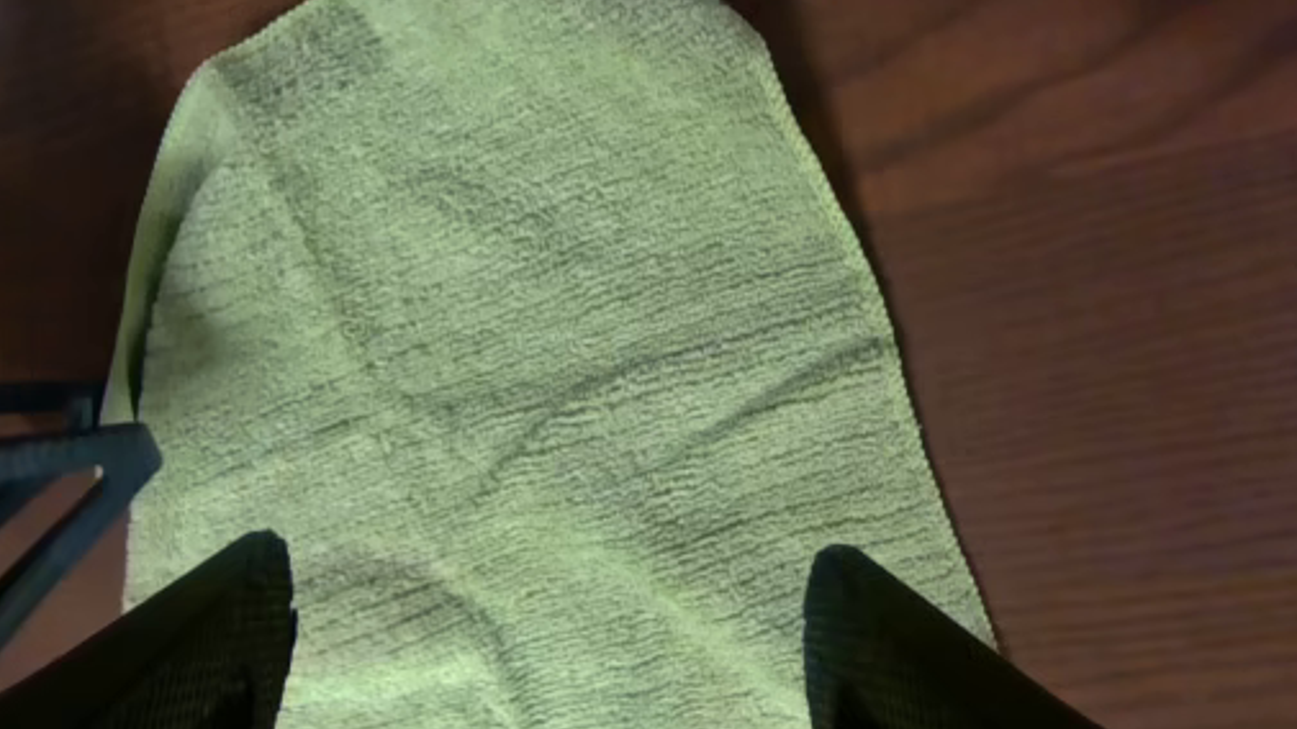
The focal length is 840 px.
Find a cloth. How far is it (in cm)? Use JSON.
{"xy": [507, 352], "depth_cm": 24.5}
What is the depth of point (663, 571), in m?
0.236
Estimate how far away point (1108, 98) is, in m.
0.193
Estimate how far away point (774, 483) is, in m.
0.224
